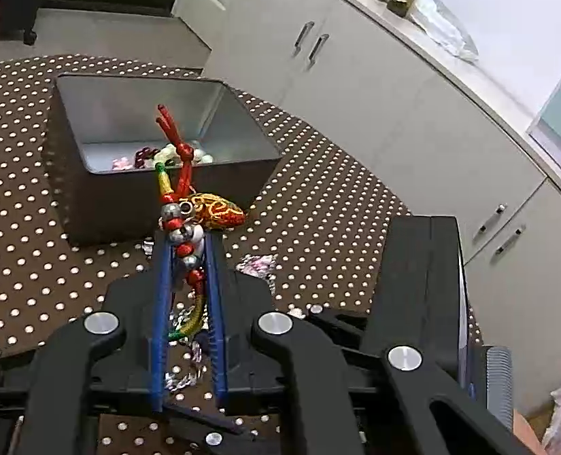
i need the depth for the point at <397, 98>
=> Approx. 101.8 cm
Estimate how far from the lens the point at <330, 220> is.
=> Approx. 38.1 cm
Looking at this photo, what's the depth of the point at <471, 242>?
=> Approx. 96.8 cm
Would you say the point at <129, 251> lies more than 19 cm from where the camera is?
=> Yes
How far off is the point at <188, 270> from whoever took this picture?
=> Approx. 11.7 cm
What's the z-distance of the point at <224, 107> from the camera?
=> Approx. 32.2 cm
